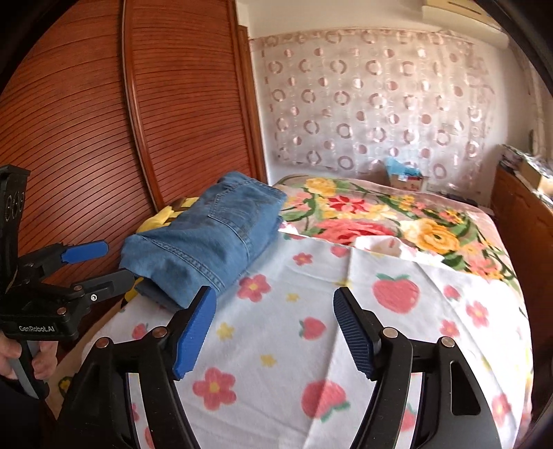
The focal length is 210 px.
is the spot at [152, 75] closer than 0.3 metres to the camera No
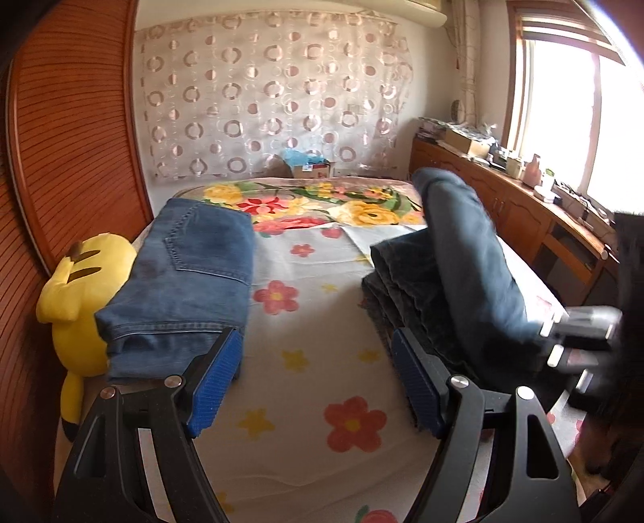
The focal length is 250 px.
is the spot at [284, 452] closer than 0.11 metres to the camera No
